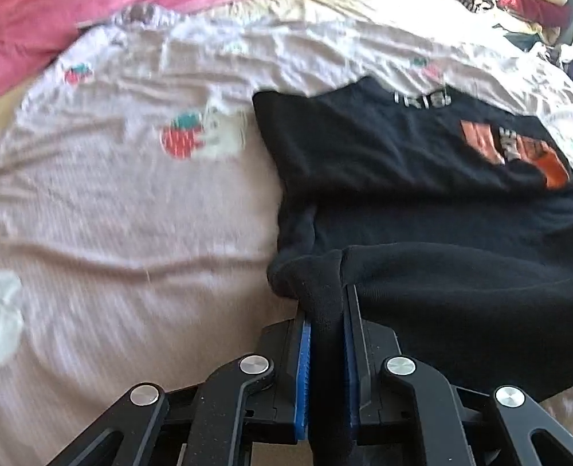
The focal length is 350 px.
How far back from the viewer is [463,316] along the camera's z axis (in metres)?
0.141

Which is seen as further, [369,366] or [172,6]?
[172,6]

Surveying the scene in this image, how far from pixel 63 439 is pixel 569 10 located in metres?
2.372

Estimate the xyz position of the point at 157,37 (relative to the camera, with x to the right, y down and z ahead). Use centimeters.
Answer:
(-24.5, -34.7, 54.0)

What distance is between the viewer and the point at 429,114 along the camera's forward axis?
1.274ft

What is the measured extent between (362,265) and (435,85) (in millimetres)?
430

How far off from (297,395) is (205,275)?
0.173 metres

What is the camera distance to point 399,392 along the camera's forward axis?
0.069 meters

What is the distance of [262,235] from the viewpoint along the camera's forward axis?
0.873 feet

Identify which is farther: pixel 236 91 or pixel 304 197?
pixel 236 91

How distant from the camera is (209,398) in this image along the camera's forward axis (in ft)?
0.222

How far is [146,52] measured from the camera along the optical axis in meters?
0.482

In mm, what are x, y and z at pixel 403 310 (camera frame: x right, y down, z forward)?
(52, 35, 150)

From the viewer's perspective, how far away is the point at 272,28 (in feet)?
1.881

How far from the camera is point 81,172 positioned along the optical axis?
0.307 m

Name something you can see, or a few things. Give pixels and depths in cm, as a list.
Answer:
- pink bedspread (95,203): 28.4 cm

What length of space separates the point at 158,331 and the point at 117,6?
74.3 centimetres

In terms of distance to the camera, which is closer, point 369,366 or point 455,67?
point 369,366
